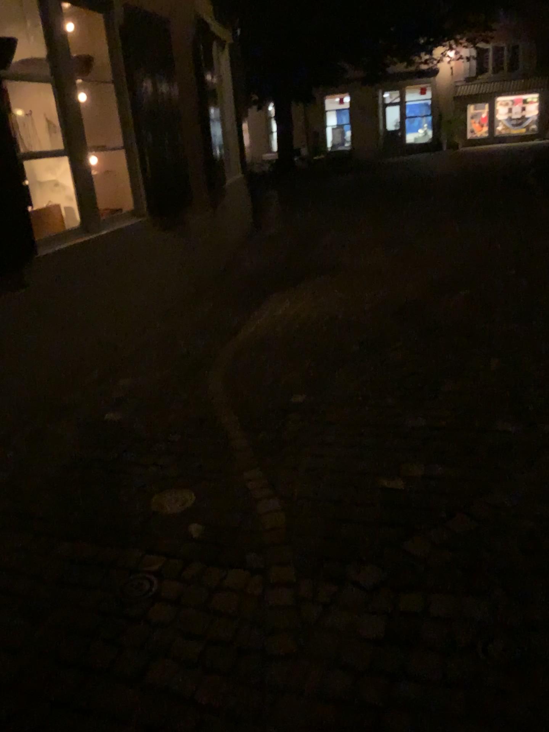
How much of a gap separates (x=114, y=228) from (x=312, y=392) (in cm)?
198

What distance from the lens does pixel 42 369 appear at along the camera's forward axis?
3500mm

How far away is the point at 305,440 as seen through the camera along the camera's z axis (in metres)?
2.99

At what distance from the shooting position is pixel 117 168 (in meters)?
4.67

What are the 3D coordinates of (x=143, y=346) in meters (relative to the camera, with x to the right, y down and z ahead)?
(-0.90, -0.08, 4.26)

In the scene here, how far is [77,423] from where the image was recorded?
11.0 ft

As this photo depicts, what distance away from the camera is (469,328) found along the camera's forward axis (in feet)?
13.8

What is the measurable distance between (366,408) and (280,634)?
5.02ft

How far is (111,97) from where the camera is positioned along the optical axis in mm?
4613

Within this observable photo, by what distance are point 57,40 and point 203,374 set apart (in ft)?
7.38

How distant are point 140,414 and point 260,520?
126 centimetres

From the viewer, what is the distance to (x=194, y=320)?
15.7ft

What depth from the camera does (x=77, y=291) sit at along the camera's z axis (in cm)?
385

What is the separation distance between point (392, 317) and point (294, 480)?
7.37 ft

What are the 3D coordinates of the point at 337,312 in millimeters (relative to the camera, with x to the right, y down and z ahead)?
(505, -364, 4828)

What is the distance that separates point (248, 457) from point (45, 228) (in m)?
1.88

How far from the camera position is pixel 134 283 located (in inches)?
180

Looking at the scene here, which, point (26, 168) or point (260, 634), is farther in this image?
point (26, 168)

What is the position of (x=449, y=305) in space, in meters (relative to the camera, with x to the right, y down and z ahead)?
(1.35, -0.40, 4.72)
